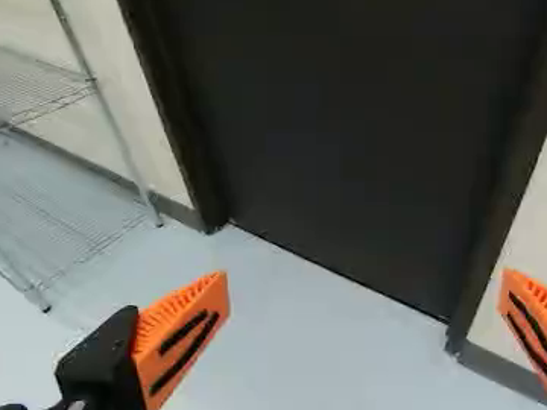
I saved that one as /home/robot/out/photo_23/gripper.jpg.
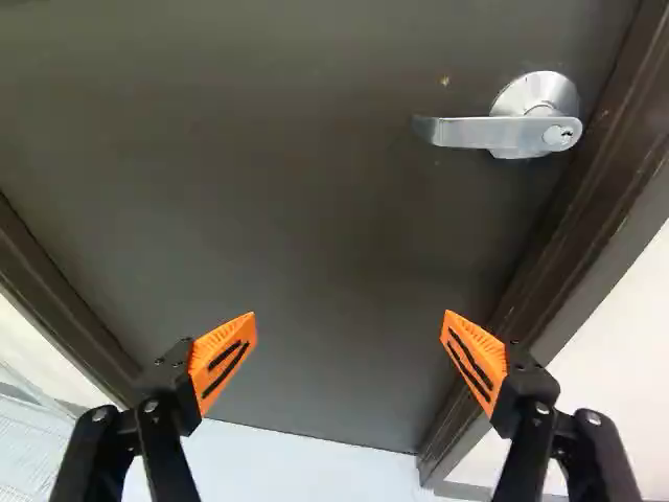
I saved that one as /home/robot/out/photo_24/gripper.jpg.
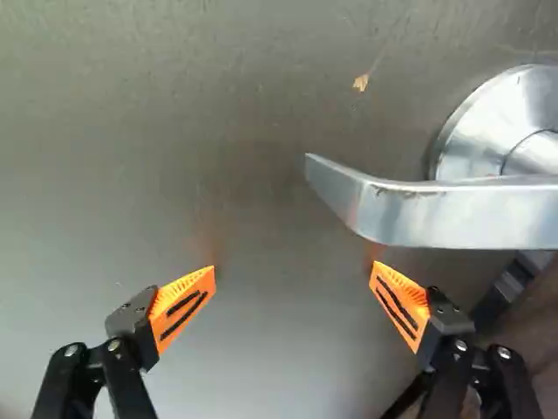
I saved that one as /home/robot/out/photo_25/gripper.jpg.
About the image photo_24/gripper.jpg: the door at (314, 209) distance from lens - 35.6 cm
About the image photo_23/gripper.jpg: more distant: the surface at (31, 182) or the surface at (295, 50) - the surface at (31, 182)
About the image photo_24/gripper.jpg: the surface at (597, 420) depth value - 9.5 cm
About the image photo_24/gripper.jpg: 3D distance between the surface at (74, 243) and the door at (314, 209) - 49.8 cm
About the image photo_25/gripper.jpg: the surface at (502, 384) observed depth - 8.1 cm
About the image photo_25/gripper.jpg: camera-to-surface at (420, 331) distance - 11.3 cm
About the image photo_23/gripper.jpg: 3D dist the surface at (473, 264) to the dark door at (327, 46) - 55.0 cm
